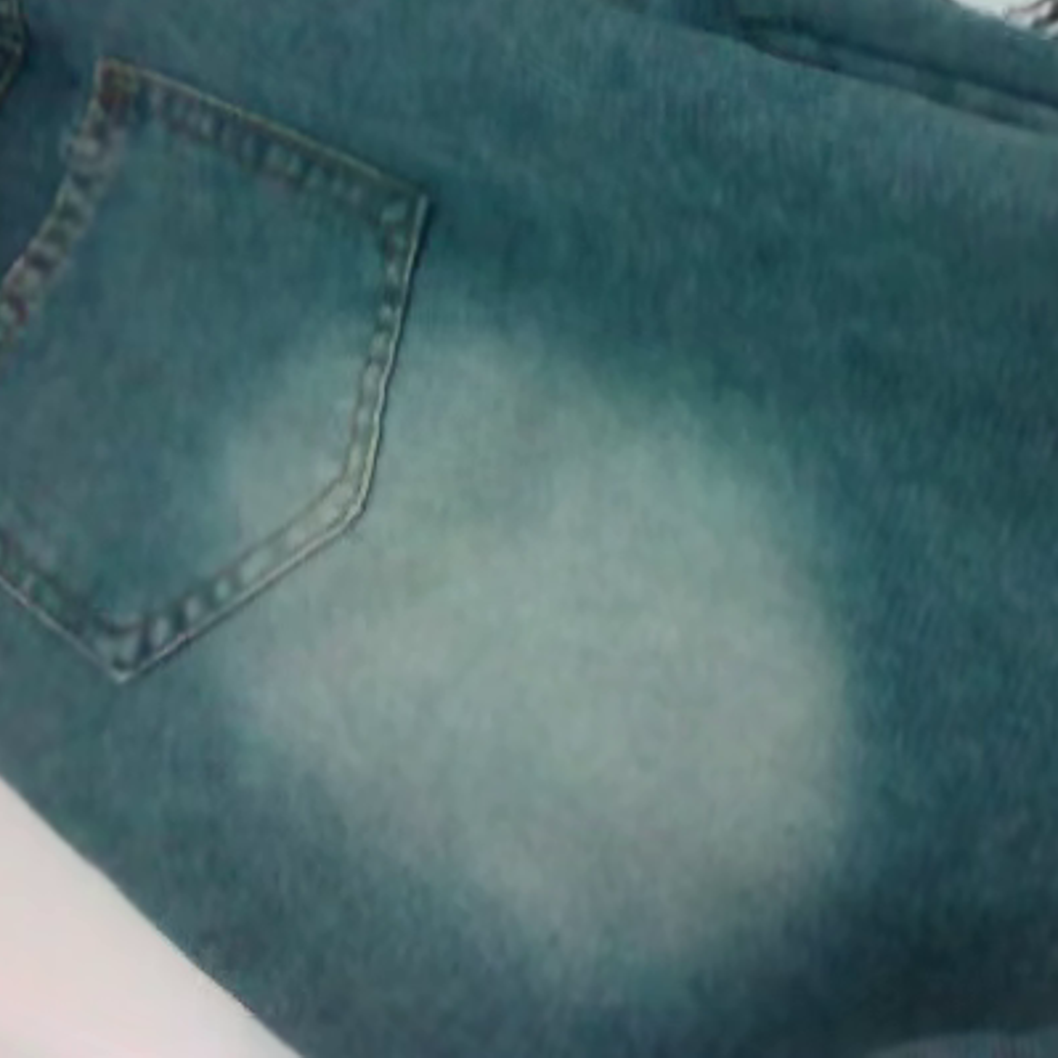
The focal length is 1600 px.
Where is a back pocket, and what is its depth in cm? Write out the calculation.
Pixel: (147, 399)
Opposite edges: (20, 604), (322, 146)
Apparent size = √((322 - 20)² + (604 - 146)²) = 549 px
True size ≈ 11.8 cm
Distance from the camera = focal length · true size / apparent size = 1600 · 11.8 / 549 = 34.4 cm
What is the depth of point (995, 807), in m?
0.240
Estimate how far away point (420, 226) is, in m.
0.327
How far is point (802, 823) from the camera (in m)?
0.253
